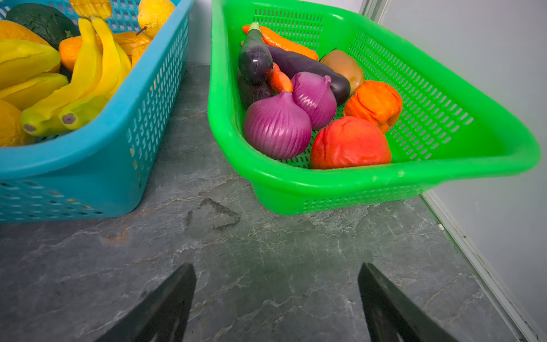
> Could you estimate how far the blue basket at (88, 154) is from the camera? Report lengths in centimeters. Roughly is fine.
8 centimeters
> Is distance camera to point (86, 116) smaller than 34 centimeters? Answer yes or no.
Yes
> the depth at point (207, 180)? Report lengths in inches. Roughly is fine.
8 inches
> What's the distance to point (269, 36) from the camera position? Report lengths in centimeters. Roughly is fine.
32 centimeters
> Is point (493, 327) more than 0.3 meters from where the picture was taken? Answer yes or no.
No
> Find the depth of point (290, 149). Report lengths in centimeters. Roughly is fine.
19 centimeters
